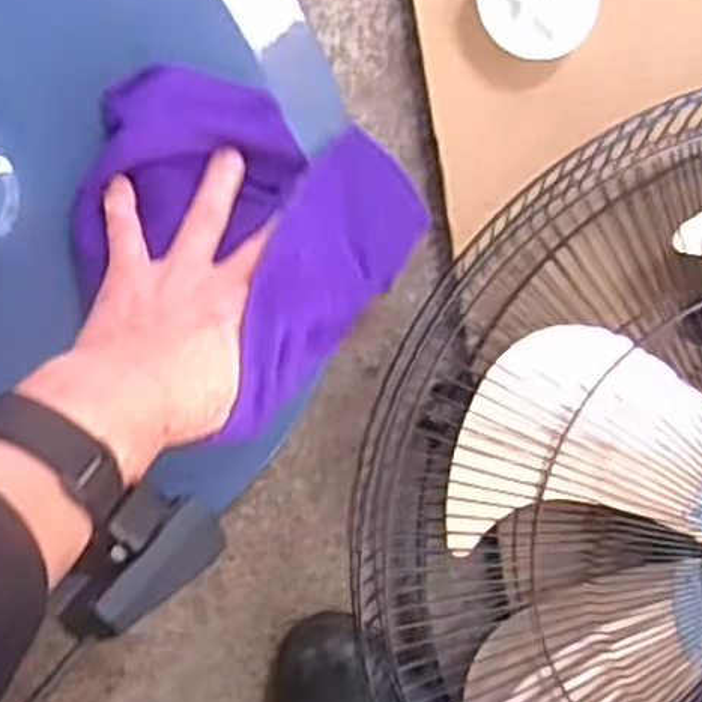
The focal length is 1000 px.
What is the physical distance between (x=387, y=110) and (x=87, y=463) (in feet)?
0.959

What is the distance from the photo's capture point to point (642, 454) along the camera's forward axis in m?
0.538

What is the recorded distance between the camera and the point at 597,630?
1.791 feet

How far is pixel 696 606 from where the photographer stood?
53.8 cm

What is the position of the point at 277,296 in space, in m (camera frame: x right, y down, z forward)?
(-0.034, -0.025, 0.478)

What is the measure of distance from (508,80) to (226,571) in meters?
0.320

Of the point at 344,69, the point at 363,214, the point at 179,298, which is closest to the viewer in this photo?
the point at 179,298

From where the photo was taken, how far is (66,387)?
40.4cm

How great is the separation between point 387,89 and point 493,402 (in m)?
0.187

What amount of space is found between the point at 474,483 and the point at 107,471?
0.217 meters

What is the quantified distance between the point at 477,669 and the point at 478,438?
13.4cm

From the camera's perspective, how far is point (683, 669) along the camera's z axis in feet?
1.776

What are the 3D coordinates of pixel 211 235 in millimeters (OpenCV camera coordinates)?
(-68, -55, 498)

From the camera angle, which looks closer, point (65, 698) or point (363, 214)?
point (363, 214)

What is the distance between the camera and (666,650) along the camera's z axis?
54.0 cm

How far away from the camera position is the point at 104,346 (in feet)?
1.457

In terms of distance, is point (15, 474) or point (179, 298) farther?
point (179, 298)

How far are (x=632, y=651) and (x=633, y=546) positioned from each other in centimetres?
5.9

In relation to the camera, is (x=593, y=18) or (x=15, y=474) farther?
(x=593, y=18)

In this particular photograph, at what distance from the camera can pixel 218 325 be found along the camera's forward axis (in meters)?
0.468

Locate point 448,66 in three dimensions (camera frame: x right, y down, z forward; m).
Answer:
(0.054, -0.155, 0.565)

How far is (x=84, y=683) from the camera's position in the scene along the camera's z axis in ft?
1.917

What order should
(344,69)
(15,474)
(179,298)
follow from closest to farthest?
(15,474) < (179,298) < (344,69)
